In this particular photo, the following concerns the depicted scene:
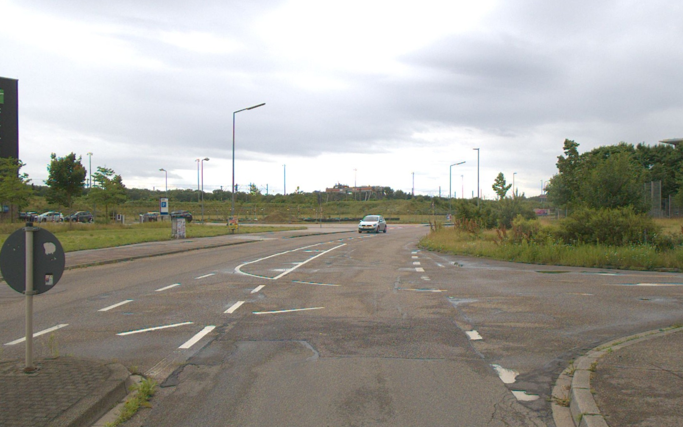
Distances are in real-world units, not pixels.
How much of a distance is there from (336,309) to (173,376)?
17.0ft

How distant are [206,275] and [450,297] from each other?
7.48 metres

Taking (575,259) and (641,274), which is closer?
(641,274)

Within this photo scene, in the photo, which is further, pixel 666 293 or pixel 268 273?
pixel 268 273

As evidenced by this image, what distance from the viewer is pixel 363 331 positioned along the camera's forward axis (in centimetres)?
945

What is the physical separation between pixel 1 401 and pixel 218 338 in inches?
140

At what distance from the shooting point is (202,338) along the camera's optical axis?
29.2ft

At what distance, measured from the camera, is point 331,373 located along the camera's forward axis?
22.7 ft

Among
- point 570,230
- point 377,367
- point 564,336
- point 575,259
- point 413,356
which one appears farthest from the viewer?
point 570,230

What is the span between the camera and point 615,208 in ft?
85.0

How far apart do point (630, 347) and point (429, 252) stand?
68.5ft

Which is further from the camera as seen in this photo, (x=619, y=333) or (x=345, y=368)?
(x=619, y=333)

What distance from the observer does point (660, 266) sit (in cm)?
2235

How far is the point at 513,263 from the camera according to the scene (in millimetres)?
23929

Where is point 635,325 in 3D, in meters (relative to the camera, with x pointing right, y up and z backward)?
(4.45, -1.62, -10.32)

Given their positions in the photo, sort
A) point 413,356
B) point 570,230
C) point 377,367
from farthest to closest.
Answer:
point 570,230
point 413,356
point 377,367

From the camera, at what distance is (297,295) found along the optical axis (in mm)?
13840

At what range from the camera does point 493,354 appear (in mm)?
8016

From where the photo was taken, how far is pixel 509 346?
8.54m

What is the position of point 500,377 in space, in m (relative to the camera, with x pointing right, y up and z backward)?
(1.64, -1.61, -7.04)

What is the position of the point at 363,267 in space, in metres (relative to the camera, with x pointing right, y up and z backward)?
(0.69, -1.60, -21.23)

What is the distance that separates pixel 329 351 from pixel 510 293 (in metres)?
7.26

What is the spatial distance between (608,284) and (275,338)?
10.1 metres
